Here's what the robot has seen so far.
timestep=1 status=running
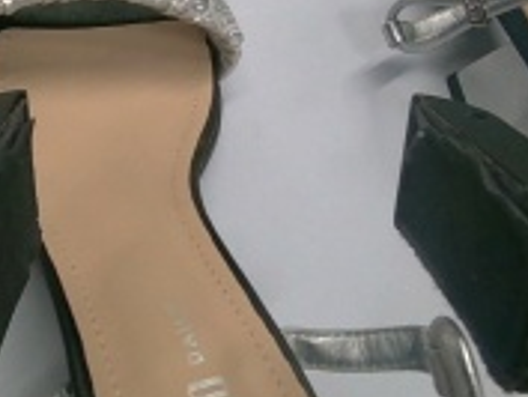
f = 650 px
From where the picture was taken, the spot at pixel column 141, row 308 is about 0.14m away.
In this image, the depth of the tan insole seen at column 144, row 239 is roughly 0.16m.
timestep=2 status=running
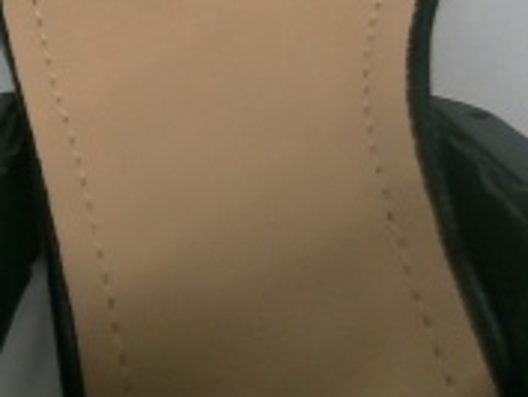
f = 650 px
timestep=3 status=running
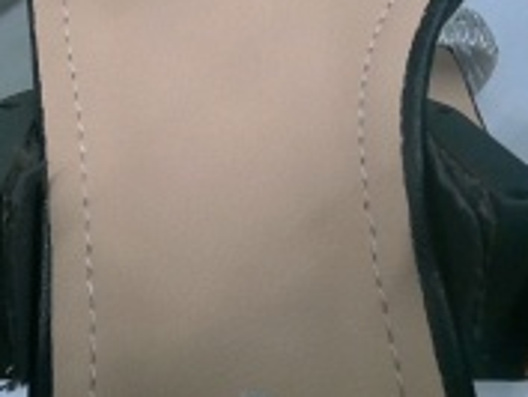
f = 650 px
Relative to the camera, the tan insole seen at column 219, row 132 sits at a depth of 0.08m.
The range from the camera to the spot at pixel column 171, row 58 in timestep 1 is 0.21m.
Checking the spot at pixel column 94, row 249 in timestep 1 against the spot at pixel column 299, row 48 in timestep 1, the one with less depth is the spot at pixel column 94, row 249 in timestep 1.
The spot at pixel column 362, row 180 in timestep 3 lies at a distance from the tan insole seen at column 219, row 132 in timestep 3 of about 0.02m.
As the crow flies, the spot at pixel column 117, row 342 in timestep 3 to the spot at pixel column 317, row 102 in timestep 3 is 0.04m.
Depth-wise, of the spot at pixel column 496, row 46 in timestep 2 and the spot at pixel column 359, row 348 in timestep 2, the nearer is the spot at pixel column 359, row 348 in timestep 2.
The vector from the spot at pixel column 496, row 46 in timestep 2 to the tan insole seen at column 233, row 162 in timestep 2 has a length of 0.06m.
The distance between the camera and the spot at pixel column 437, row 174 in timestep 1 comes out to 0.10m.
